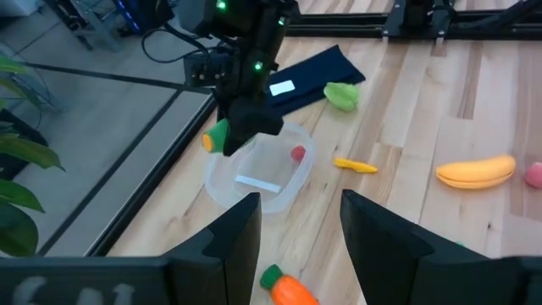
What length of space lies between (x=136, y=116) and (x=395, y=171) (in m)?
2.31

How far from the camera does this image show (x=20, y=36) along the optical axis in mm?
3860

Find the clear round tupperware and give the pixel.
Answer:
(255, 170)

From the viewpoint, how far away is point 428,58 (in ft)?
1.78

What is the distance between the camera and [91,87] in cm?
282.4

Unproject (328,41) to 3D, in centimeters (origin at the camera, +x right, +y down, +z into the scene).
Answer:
(13.4, -27.8, 67.1)

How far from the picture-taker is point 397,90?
0.52 metres

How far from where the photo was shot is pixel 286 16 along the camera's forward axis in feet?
1.10

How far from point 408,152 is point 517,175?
137mm

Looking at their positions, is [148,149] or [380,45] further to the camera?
[148,149]

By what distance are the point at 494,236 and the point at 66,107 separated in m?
3.39

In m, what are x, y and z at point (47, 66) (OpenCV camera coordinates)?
(-2.949, -1.157, 3.530)

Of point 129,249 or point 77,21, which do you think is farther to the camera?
point 77,21

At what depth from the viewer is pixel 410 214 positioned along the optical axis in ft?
1.23

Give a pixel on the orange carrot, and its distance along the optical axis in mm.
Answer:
(288,291), 327 mm

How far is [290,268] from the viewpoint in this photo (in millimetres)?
377

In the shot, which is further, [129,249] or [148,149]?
[148,149]

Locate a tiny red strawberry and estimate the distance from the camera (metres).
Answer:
(298, 152), 0.455 metres

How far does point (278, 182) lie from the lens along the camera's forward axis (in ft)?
1.51

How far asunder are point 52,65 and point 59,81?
0.59 metres
